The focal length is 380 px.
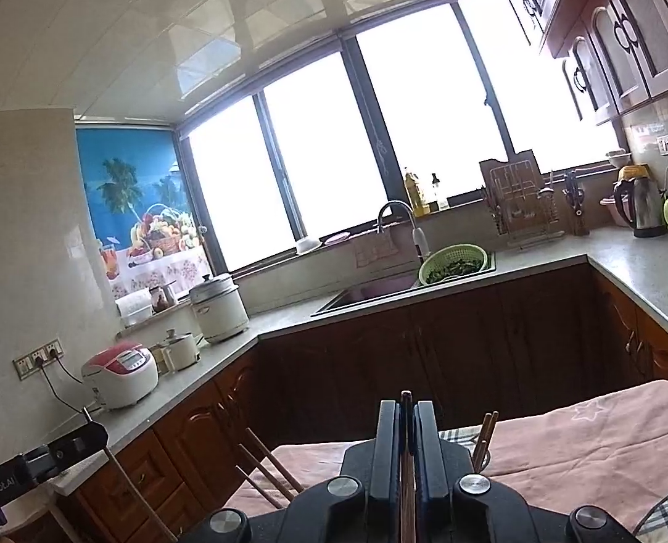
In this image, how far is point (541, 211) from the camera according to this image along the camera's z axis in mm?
1436

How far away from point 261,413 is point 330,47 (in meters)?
1.94

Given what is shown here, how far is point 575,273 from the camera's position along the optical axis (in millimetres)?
1075

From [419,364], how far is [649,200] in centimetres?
106.1

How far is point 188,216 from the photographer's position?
2322 mm

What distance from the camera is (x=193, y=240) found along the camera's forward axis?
7.617 feet

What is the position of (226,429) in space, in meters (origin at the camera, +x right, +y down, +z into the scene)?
(-0.430, 0.585, 1.327)

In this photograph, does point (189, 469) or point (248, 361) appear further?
point (248, 361)

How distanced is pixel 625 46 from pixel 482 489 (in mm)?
1212

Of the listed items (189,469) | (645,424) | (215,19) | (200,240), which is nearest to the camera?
(645,424)

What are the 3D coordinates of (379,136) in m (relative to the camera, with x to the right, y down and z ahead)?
(0.222, -0.729, 1.941)

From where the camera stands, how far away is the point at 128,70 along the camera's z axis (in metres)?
1.49

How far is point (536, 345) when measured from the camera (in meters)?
1.18

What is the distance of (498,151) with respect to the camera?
1734mm

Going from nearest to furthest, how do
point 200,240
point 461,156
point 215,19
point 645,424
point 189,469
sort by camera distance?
point 645,424
point 189,469
point 215,19
point 461,156
point 200,240

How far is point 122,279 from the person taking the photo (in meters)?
1.77

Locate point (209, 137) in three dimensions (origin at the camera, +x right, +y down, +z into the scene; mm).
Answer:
(-852, -892, 2339)

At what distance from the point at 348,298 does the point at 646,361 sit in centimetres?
123.8

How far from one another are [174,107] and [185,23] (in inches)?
33.42

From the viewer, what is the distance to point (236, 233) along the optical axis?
7.856 ft

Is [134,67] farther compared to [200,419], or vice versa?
[134,67]

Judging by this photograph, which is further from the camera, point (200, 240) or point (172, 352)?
point (200, 240)

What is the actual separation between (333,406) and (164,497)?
32.50 inches
